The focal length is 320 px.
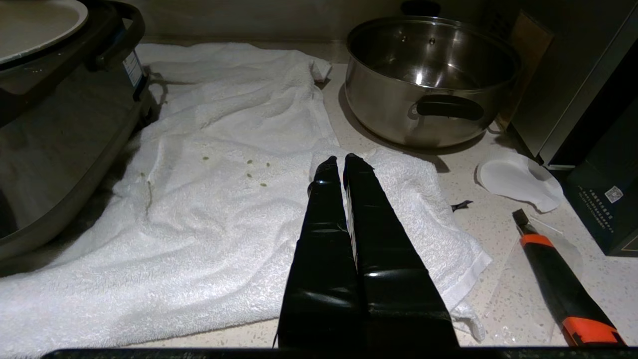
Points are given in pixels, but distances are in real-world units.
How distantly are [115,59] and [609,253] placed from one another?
1.984ft

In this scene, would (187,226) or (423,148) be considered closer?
(187,226)

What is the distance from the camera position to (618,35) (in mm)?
331

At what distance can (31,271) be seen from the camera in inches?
12.69

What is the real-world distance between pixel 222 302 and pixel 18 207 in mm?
194

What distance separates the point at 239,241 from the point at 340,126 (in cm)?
26.2

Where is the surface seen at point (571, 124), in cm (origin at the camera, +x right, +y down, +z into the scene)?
(30.5, -7.0, 38.5)

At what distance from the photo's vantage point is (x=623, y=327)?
0.316 m

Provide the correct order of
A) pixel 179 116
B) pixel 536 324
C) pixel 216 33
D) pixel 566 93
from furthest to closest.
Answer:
pixel 216 33
pixel 179 116
pixel 566 93
pixel 536 324

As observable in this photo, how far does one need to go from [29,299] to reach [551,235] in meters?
0.558

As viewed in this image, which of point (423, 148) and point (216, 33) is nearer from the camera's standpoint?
point (423, 148)

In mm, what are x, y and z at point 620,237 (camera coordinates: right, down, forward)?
(339, 61, 360)

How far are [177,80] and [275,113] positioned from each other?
19.7 cm

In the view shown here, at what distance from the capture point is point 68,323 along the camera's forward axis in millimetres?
288

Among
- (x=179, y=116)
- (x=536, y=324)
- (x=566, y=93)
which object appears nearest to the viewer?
(x=536, y=324)

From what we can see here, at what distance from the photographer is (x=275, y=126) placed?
0.501m

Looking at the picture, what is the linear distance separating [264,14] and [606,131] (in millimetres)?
585

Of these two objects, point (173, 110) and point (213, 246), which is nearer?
point (213, 246)

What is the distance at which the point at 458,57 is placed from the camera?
0.550 meters

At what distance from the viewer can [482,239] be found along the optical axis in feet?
1.239

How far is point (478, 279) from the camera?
1.124 ft

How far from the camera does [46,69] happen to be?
0.292m

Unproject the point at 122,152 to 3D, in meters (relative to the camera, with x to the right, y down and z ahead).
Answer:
(-0.264, -0.041, 0.430)
